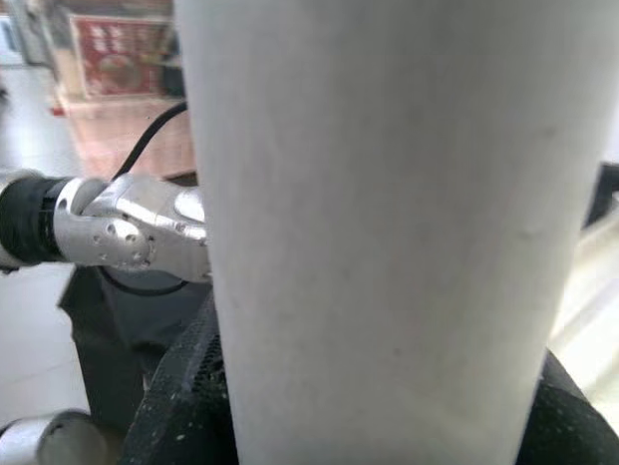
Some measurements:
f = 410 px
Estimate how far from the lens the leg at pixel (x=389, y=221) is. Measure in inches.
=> 1.8in.
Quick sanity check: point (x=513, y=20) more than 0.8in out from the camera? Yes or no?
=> Yes.
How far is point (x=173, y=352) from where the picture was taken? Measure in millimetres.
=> 70mm.
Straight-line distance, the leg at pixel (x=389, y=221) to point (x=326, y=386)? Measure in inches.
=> 1.0in.
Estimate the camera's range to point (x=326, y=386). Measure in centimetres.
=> 5.6cm.
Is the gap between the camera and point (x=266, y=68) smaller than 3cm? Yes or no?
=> No.
